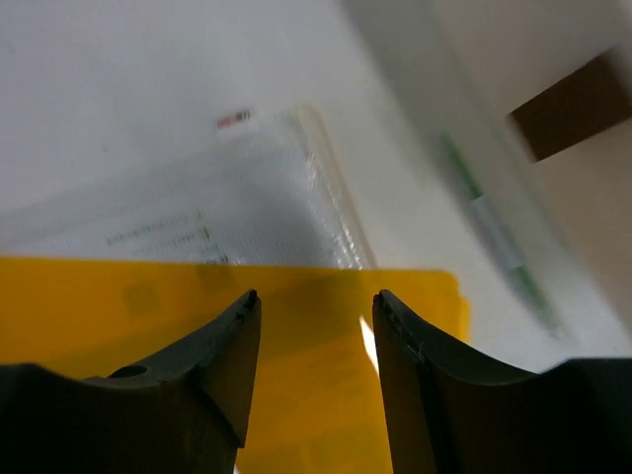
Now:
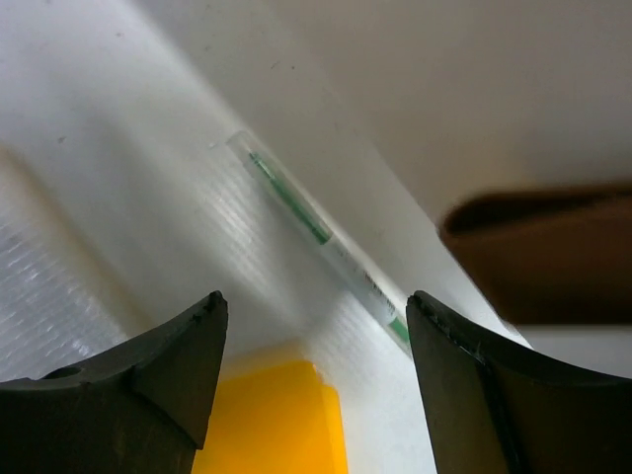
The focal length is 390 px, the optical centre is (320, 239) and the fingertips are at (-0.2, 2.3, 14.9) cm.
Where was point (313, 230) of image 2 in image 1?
[471, 187]
